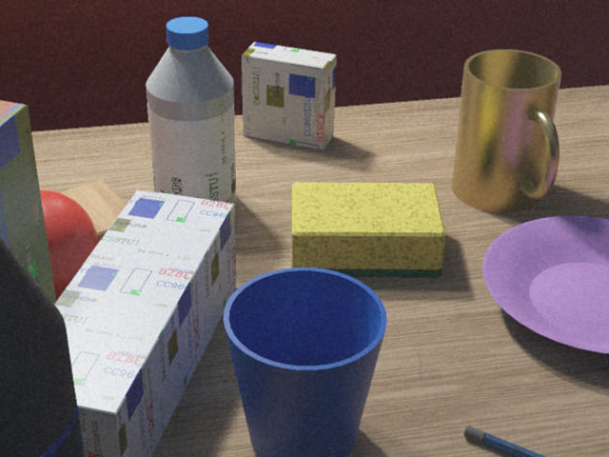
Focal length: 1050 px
Depth to pixel (433, 168), please. Answer: 89.4 cm
Can you tell how far the plate seen at (590, 283) is from the camera? Answer: 75.5 cm
Does the camera see the box seen at (288, 95) from a shorter distance than the sponge seen at (367, 228)? True or false? Answer: false
